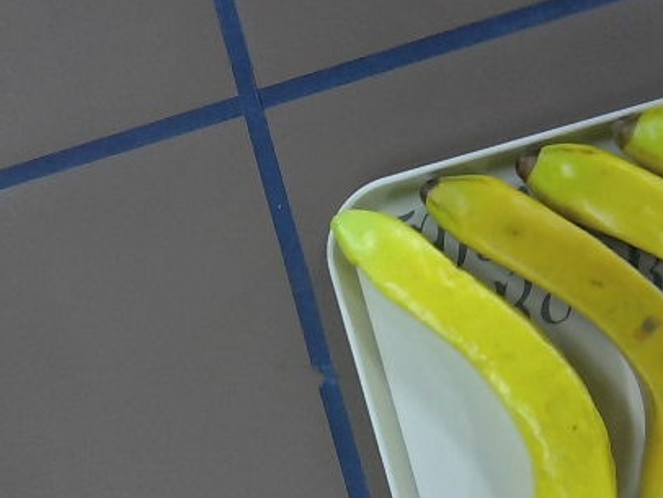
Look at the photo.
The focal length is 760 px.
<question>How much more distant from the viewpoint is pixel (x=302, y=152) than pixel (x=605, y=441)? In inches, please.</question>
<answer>1.9</answer>
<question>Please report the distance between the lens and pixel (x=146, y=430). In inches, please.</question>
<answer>14.5</answer>
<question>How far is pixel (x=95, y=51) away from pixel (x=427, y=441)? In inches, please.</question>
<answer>9.8</answer>
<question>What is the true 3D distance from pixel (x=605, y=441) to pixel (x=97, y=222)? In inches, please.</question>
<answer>10.1</answer>
